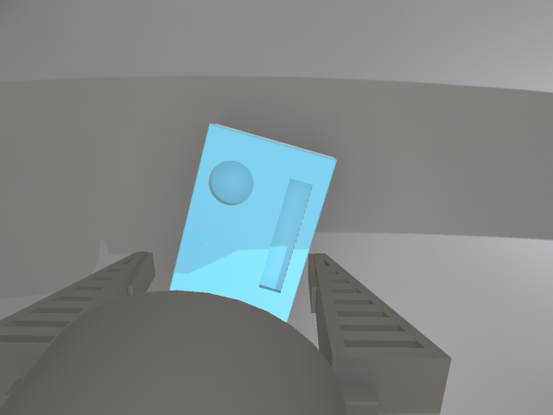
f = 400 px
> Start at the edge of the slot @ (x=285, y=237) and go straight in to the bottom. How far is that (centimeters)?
0.3 cm
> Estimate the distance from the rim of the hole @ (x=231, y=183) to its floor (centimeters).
0.6 cm
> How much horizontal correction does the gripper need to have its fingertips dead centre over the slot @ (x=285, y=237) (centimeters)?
2.1 cm
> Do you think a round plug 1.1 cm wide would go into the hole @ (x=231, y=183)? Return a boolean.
true
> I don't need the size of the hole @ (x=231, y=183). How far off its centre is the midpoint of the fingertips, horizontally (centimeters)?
2.8 cm
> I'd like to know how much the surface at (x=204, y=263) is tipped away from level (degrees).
0 deg
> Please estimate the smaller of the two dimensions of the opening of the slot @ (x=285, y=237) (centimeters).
1.1 cm
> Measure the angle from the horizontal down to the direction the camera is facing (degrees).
79 deg
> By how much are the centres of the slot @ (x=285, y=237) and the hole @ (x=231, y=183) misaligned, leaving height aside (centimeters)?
3.7 cm
